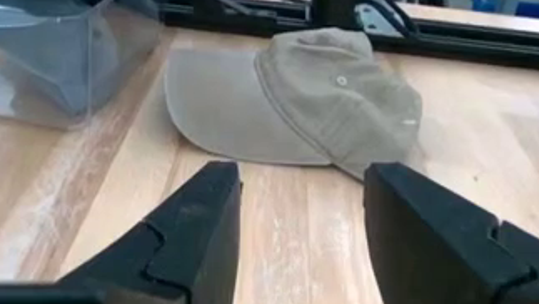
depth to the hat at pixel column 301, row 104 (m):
0.404
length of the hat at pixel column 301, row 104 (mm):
200
